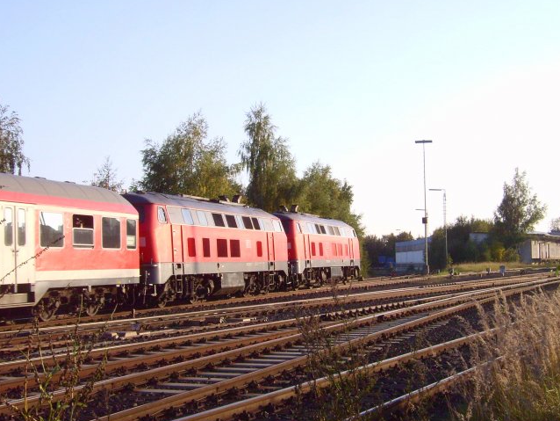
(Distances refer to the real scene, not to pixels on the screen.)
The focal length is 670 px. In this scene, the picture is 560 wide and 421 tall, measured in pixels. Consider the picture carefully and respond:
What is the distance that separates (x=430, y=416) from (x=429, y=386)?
1.11 meters

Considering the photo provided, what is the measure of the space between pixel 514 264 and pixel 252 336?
195 feet

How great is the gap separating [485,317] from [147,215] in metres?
13.8

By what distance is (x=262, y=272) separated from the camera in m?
27.8

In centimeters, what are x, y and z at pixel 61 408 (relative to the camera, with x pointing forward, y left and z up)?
(315, 104, -94)

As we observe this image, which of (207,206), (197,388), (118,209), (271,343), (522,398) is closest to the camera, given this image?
(522,398)

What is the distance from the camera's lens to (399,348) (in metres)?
12.2

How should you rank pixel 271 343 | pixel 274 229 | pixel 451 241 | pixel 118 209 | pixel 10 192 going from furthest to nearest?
1. pixel 451 241
2. pixel 274 229
3. pixel 118 209
4. pixel 10 192
5. pixel 271 343

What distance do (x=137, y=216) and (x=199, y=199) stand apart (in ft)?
16.4

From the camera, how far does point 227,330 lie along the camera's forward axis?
46.2ft

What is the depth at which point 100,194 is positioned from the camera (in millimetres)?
18815

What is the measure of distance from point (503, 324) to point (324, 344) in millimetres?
3483

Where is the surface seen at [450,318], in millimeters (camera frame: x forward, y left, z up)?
(17564, -4519, -2859)

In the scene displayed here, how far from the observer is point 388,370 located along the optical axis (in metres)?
9.91

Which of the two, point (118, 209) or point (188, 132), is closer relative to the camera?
point (118, 209)

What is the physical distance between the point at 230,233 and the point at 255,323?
913 cm

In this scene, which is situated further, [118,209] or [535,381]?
[118,209]

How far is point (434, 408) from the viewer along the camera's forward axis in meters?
7.60

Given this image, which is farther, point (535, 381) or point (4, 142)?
point (4, 142)

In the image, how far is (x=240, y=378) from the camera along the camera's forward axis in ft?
28.7

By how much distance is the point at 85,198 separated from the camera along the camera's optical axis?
705 inches

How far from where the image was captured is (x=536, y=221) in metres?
78.7

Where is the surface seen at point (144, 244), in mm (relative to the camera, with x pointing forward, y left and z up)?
(20258, 4135, -1045)
